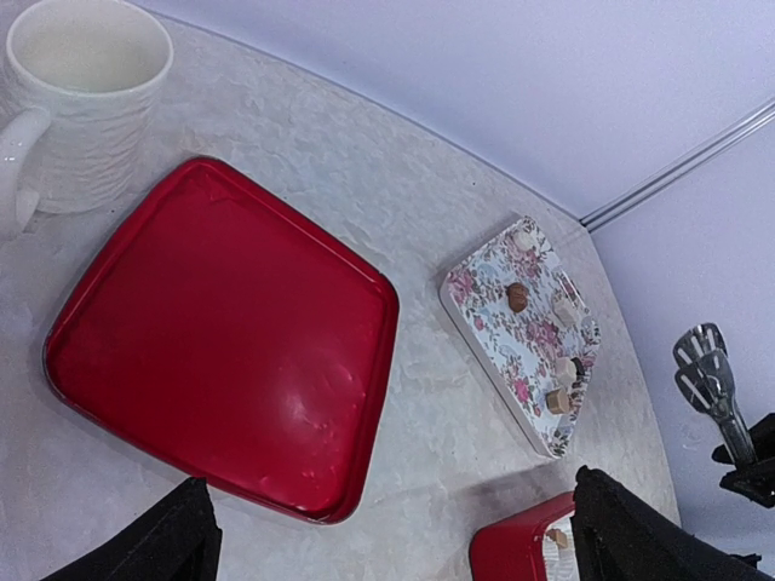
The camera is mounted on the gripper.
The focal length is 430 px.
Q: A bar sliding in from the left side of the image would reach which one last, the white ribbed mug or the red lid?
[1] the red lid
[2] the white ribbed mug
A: [1]
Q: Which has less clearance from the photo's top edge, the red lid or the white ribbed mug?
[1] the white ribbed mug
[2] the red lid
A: [1]
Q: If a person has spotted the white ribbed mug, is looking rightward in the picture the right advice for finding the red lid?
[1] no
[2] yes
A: [2]
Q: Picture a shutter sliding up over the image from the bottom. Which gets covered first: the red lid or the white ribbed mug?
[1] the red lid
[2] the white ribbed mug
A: [1]
